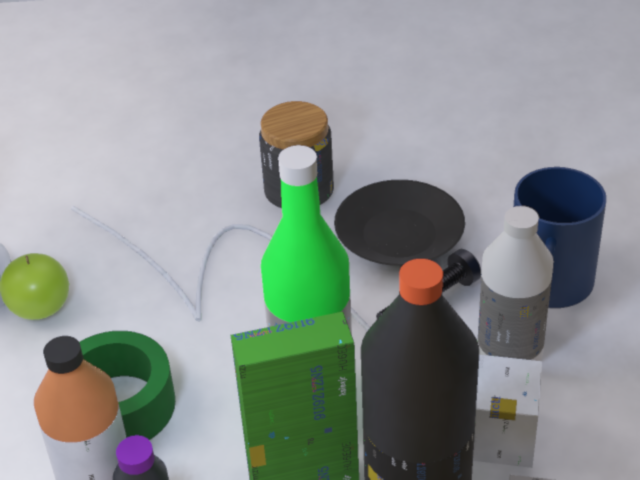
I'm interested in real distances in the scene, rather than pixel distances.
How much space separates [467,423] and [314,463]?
188 mm

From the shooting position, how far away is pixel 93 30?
1.701 m

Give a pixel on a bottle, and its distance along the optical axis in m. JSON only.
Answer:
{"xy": [77, 414], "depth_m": 1.010}

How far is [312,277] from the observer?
1.033 meters

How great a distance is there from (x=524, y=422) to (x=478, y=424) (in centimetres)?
4.1

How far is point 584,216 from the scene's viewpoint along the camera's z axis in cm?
128.1

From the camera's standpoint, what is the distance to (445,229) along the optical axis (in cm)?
135.3

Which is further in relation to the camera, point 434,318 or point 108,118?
point 108,118

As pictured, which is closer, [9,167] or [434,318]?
[434,318]

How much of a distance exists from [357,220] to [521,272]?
289mm

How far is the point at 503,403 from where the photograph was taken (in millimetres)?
1087

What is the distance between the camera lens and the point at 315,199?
1.007 m

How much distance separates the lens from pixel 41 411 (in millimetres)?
1018

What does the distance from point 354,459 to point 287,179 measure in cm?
26.4

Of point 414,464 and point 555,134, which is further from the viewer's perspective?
point 555,134

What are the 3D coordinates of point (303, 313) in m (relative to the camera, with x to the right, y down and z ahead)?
(-0.014, 0.062, 1.053)

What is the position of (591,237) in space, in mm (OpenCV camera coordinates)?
(266, -2, 1219)

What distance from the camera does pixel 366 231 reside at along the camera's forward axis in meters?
1.365
